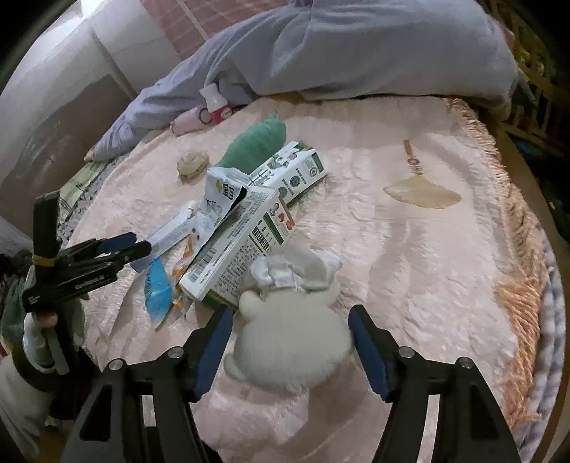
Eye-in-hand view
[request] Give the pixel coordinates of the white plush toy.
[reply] (292, 338)
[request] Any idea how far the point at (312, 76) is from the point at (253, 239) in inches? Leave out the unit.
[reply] 10
